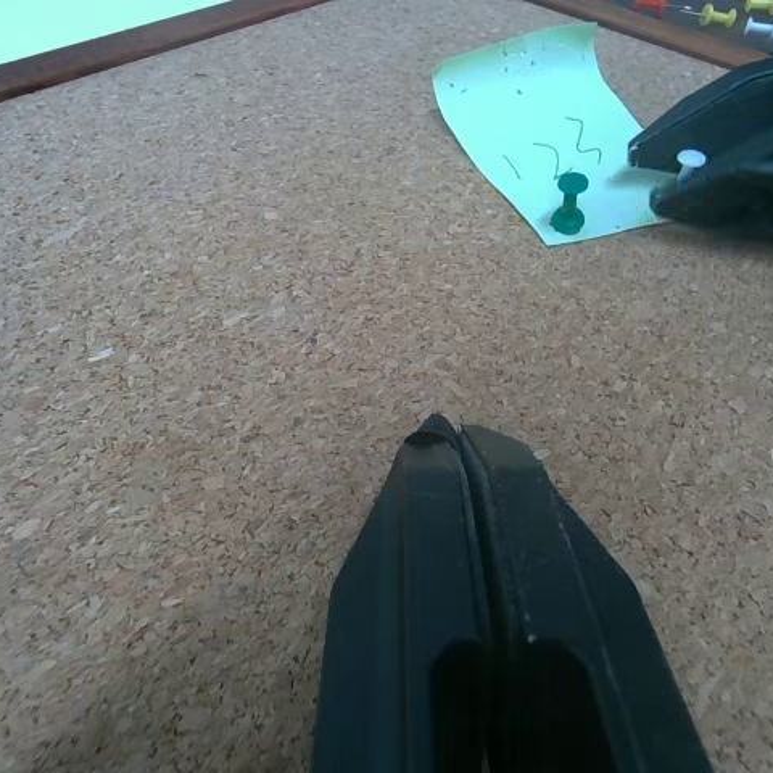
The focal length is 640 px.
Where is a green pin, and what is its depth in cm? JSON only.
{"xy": [567, 221], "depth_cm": 15.0}
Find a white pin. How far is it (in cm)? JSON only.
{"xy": [691, 160], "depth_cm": 15.3}
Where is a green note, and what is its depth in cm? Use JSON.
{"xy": [530, 108], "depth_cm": 19.2}
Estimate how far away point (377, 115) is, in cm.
18.4
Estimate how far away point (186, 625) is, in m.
0.086
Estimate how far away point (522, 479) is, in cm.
7.9
